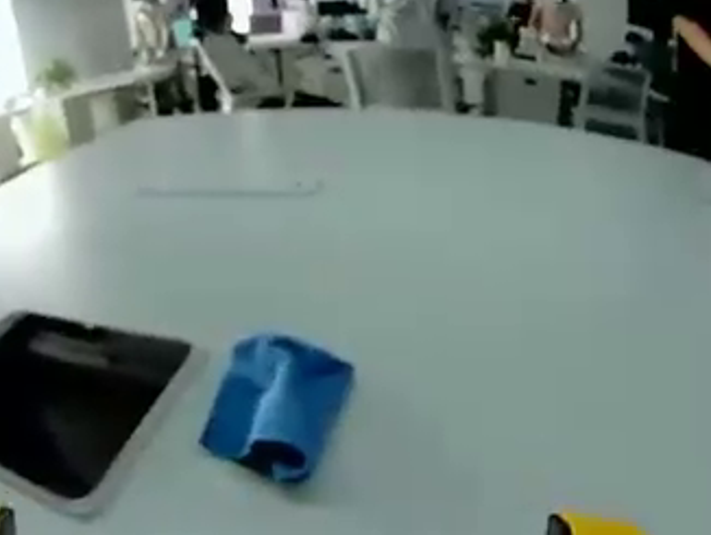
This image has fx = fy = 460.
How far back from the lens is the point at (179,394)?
about 29.1 cm
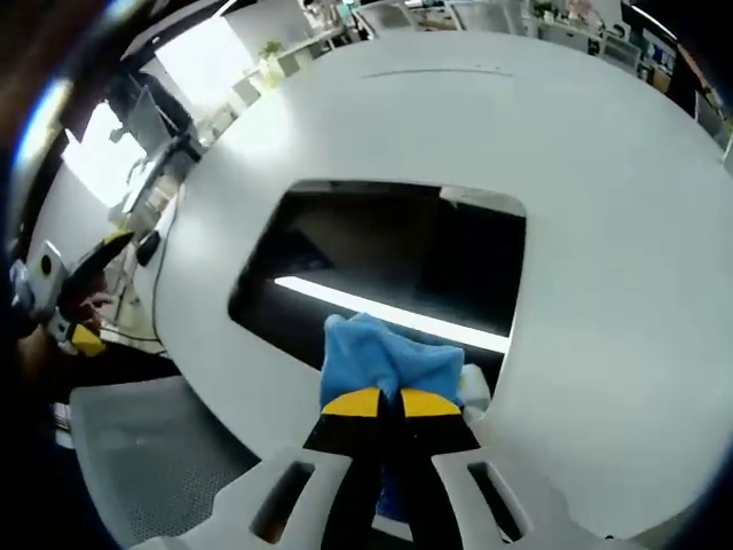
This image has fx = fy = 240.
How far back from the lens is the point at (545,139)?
about 17.6 cm
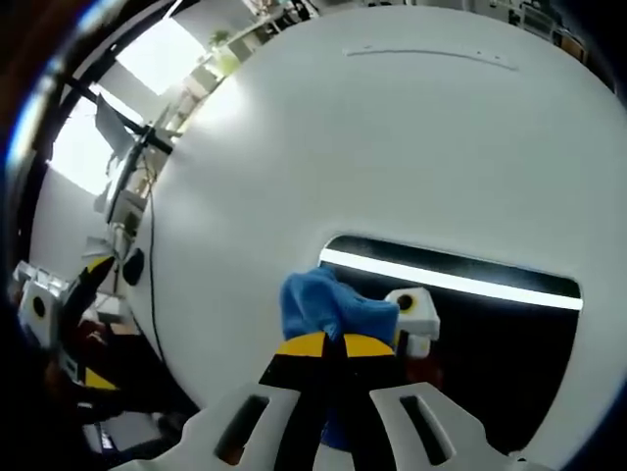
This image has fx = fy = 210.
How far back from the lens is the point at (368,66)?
about 22.1 cm
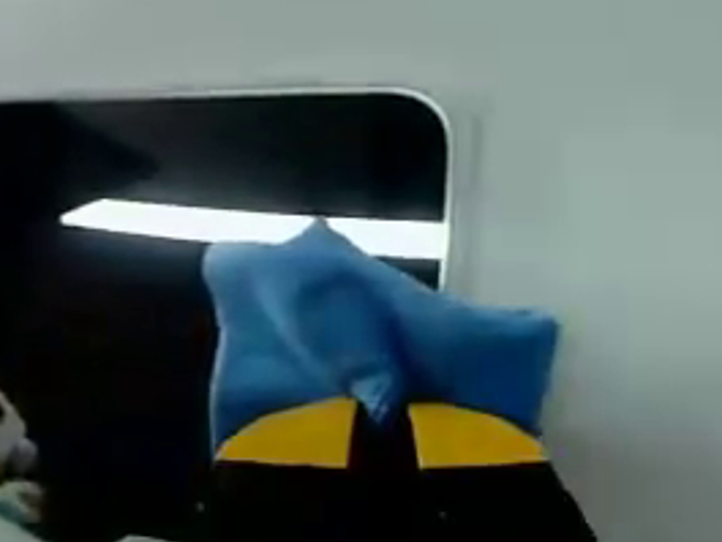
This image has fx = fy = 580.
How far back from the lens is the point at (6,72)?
about 20.4 cm
